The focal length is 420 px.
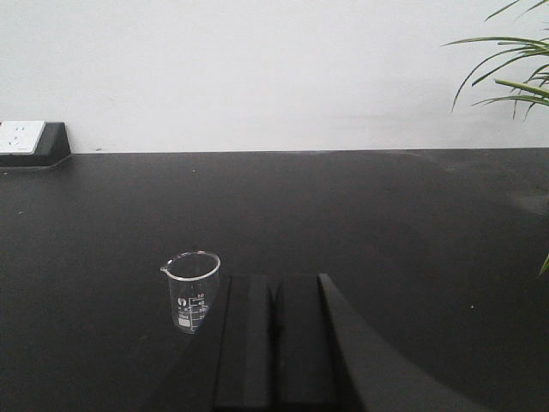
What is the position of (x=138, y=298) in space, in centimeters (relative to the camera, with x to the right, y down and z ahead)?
(-13.1, 10.5, 41.6)

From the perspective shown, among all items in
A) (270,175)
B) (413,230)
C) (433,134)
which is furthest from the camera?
(433,134)

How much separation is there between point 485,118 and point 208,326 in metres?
0.903

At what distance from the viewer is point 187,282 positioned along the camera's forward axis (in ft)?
1.209

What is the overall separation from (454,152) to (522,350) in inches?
22.82

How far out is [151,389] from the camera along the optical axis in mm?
313

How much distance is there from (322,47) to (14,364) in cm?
68.5

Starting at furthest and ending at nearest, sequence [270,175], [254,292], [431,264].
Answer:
1. [270,175]
2. [431,264]
3. [254,292]

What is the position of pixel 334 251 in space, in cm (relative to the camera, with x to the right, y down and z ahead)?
(7.1, 7.1, 49.8)

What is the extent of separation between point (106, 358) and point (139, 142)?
2.016 feet

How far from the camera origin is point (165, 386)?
75mm

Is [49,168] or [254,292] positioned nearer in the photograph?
[254,292]

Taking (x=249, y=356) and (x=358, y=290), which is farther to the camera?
(x=358, y=290)

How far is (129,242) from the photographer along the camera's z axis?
0.525 meters

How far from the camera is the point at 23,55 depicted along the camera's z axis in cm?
81.3

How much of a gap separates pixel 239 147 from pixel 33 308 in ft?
1.818

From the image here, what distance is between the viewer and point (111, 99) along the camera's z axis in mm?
851

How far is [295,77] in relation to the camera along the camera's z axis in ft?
2.717

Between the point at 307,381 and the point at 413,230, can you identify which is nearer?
the point at 307,381

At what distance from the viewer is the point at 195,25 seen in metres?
0.789

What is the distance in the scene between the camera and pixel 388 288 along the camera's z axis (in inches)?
16.81

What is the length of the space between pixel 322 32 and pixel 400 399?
2.618ft

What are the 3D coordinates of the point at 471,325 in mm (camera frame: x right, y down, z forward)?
(171, 117, 370)
